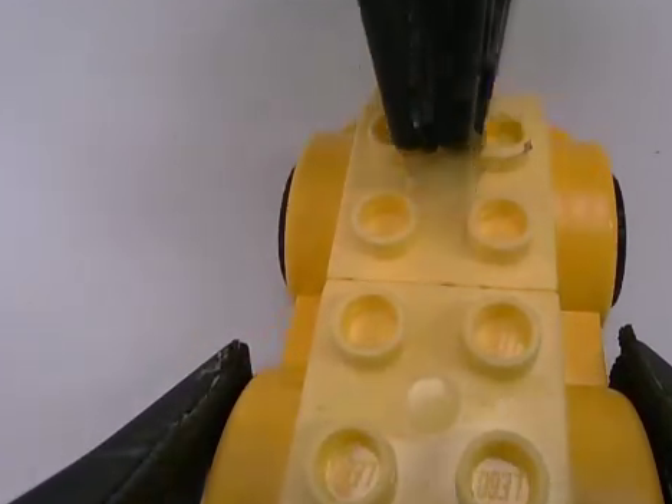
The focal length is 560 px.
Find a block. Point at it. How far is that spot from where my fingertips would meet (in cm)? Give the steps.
Where the fingertips would meet: at (421, 376), depth ~ 9.5 cm
Block: at (432, 411), depth ~ 6.5 cm
Ahead = object depth - fingertip depth = 6.5 - 9.5 = -3.0 cm
Right of the fingertips ~ 0.1 cm
Down from the fingertips ~ -0.7 cm
Straight-line distance = sqrt(ahead**2 + right**2 + down**2) = sqrt((-3.0)**2 + 0.1**2 + (-0.7)**2) = 3.1 cm
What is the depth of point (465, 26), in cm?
6.6
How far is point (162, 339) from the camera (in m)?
0.114
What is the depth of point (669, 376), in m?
0.076
